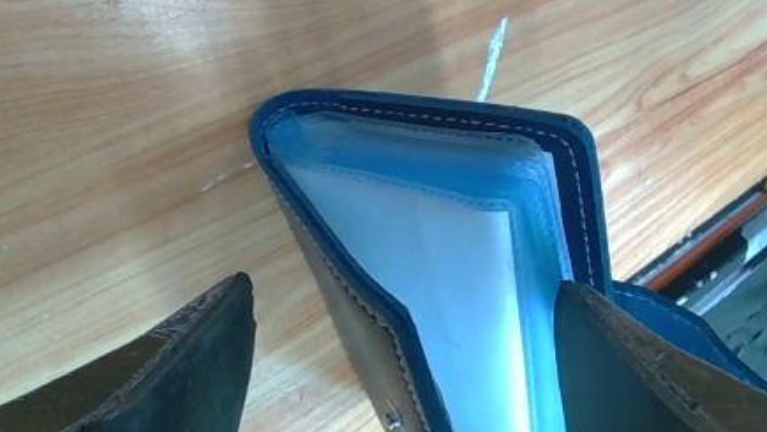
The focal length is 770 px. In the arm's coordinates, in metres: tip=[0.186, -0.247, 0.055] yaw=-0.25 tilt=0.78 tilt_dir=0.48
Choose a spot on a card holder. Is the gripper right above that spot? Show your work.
Card holder: pixel (441, 194)
Where the gripper would land: (403, 296)
Error right in the image ≈ 0.001 m
Error up in the image ≈ 0.024 m
Image right, in the arm's axes = (cos(yaw), sin(yaw)) = (cos(-0.25), sin(-0.25)) = (0.969, -0.247)
Image up, in the arm's axes = (-sin(yaw), cos(yaw)) = (0.247, 0.969)
Move = error right × image right + error up × image up = 0.001 × (0.969, -0.247) + 0.024 × (0.247, 0.969) = (0.007, 0.023) m
Goal = tip + move = (0.186, -0.247) + (0.007, 0.023) = (0.193, -0.224) m
Length of the move = √(0.007² + 0.023²) = 0.024 m
Lined up (within 0.02 m)? 0.024 ≥ 0.02, so no
